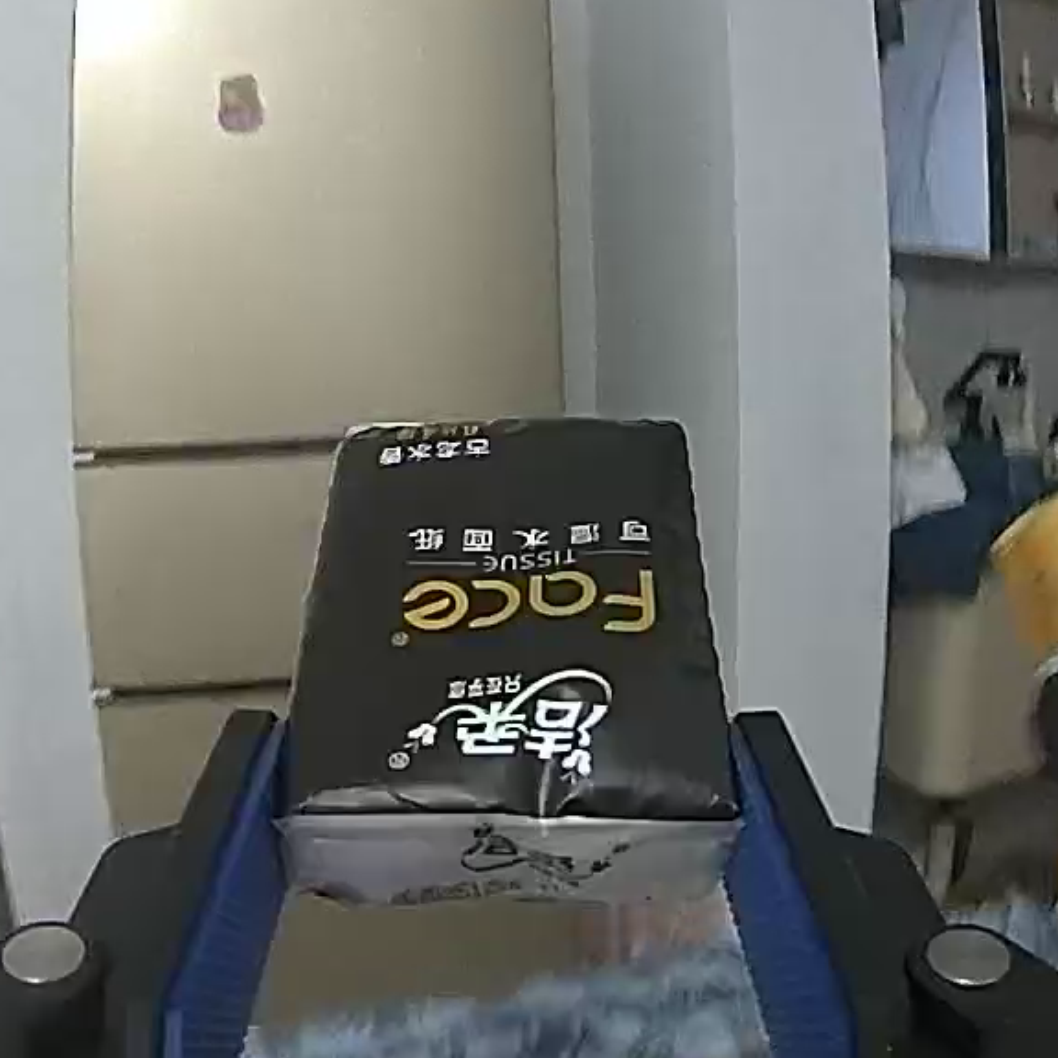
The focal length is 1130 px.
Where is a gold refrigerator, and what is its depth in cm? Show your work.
Position in the image: (316, 122)
Edges: (71, 280), (556, 267)
Apparent size = √((556 − 71)² + (280 − 267)²) = 485 px
True size ≈ 51.0 cm
Distance from the camera = focal length × true size ÷ apparent size = 1130 × 51.0 ÷ 485 = 118.8 cm
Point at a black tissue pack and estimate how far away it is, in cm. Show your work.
Position in the image: (509, 719)
Edges: (301, 663), (716, 656)
Apparent size = √((716 − 301)² + (663 − 656)²) = 415 px
True size ≈ 4.3 cm
Distance from the camera = focal length × true size ÷ apparent size = 1130 × 4.3 ÷ 415 = 11.7 cm
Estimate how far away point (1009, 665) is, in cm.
151.7
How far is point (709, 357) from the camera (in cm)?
144.4
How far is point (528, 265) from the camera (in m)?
1.20
